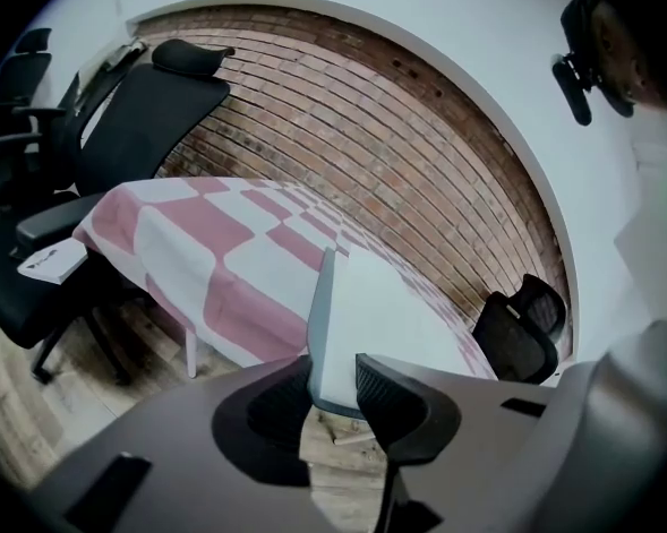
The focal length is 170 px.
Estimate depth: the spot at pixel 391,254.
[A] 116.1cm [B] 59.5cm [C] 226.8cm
B
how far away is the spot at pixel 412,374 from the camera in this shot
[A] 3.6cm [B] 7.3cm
B
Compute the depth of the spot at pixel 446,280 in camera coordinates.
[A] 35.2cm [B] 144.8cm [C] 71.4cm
C
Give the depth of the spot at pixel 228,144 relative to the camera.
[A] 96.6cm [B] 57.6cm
B
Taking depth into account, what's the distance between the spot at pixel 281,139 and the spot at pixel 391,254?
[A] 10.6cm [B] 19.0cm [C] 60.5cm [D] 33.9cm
C
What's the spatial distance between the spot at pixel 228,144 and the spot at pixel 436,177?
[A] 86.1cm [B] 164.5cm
A
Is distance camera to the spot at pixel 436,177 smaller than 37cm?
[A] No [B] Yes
A
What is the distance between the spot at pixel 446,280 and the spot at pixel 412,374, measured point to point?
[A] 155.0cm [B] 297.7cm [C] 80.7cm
C
